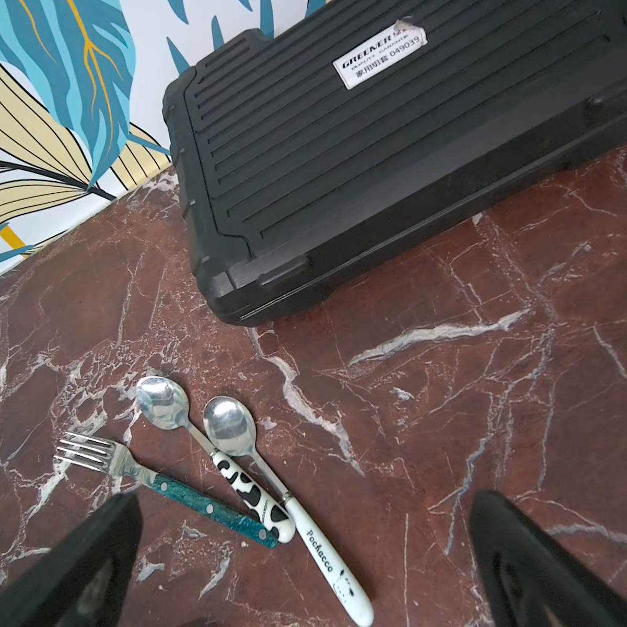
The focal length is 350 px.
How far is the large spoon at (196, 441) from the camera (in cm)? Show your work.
Real span ≈ 17.7 cm
Opposite edges: (143, 378), (281, 542)
Span in the image = √((281 - 143)² + (542 - 378)²) = 214 px
Depth = focal length × real span / span in the image = 350 × 17.7 / 214 = 28.9 cm
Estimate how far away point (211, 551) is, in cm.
26.2
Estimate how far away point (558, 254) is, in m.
0.252
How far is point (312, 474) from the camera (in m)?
0.257
